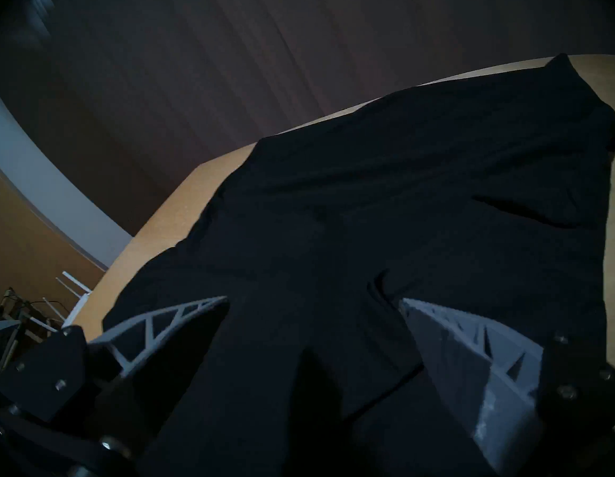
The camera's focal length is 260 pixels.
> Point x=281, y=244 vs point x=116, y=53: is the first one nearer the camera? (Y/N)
Y
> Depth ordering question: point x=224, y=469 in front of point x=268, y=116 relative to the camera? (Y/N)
Y
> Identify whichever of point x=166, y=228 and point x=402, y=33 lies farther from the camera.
Point x=402, y=33 is farther.
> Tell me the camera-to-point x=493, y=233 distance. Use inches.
I'd say 5.6 inches.
